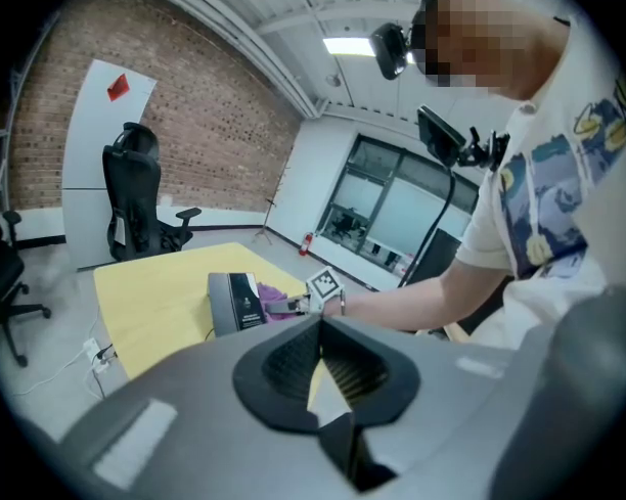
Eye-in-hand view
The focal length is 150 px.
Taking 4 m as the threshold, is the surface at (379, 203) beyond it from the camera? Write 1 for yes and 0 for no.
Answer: 0
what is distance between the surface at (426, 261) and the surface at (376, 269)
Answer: Around 1.83 m
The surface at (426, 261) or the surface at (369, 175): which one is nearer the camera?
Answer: The surface at (426, 261)
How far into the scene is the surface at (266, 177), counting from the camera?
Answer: Around 2.58 m
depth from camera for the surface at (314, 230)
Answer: Around 2.81 m
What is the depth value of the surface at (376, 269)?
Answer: Around 2.59 m
